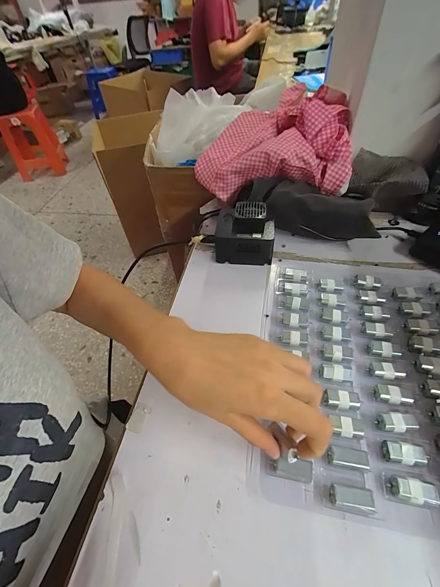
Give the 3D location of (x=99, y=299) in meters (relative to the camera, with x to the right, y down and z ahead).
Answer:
(-0.119, 0.006, 0.275)

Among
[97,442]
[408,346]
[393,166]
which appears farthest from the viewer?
[393,166]

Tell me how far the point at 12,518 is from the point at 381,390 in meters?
0.284

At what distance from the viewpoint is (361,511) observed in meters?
0.196

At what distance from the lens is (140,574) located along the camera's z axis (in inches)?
7.28

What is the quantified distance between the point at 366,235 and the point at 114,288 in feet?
1.058

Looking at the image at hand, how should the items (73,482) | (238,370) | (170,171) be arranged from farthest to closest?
(170,171)
(73,482)
(238,370)

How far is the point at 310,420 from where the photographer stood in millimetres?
179

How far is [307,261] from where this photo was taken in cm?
38.3

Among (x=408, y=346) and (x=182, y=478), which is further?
(x=408, y=346)

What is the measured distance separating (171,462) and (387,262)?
353mm

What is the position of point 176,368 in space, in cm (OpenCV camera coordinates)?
(-2.9, 5.1, 18.7)

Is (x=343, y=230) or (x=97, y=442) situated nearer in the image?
(x=97, y=442)

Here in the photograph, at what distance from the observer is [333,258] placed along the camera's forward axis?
1.263 feet

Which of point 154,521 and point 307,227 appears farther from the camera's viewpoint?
point 307,227

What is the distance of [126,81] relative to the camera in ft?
6.469

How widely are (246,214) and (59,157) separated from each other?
97.94 inches

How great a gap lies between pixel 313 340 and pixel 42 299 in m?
0.263

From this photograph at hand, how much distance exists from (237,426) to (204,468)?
6.0 centimetres

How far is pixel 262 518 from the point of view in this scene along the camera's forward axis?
0.659ft

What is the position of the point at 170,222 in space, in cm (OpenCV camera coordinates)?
(-9.8, -14.1, 55.2)

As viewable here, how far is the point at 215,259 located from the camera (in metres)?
0.396

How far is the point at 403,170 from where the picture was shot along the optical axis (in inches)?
15.87
